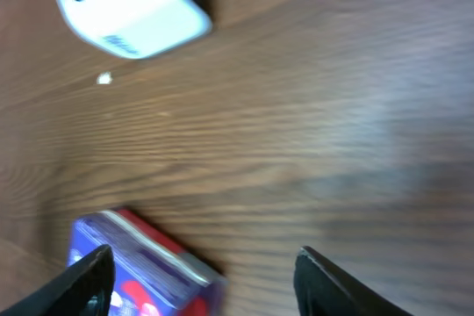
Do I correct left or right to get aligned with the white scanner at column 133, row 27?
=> Left.
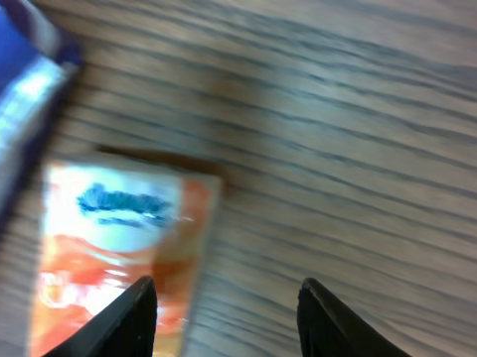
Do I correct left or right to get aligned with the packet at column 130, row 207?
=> Left.
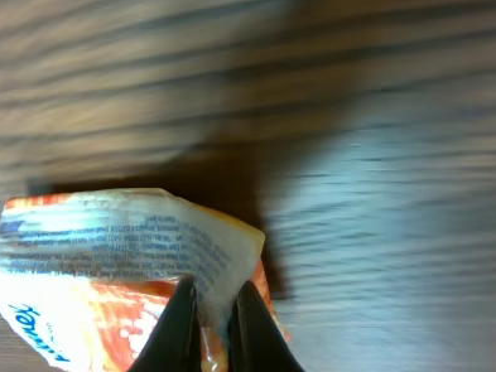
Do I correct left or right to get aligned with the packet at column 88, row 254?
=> Left.
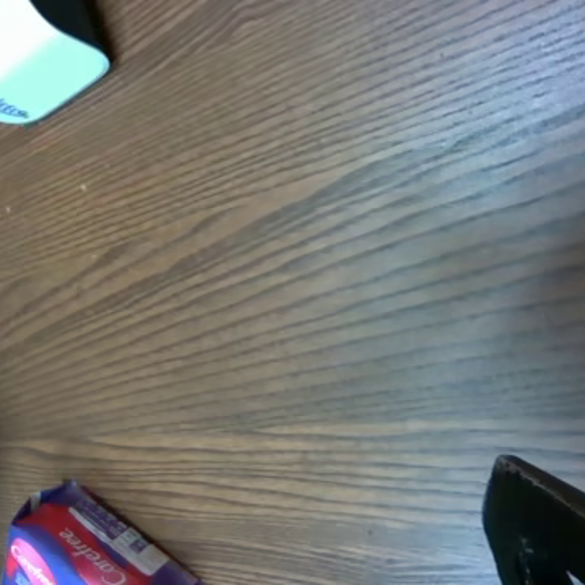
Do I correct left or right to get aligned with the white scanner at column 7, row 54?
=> Left.
